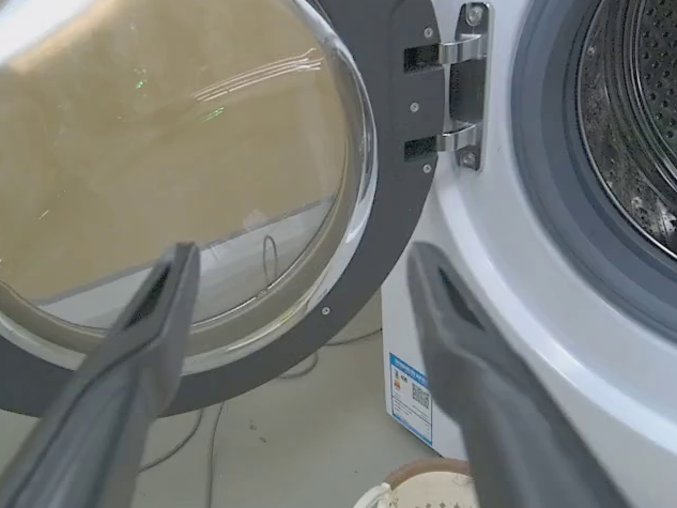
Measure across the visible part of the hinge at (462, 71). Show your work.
Real size: about 13.8 cm
Endpoints: (457, 165), (466, 4)
Apparent size = sqrt((466 - 457)^2 + (165 - 4)^2) = 161 px
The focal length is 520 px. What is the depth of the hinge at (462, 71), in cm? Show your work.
Depth = focal length * real size / apparent size = 520 * 13.8 / 161 = 44.6 cm
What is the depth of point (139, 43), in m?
0.323
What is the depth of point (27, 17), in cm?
30.3
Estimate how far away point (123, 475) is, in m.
0.072
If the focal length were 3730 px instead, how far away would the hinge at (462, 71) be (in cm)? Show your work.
Depth = focal length * real size / apparent size = 3730 * 13.8 / 161 = 319.7 cm
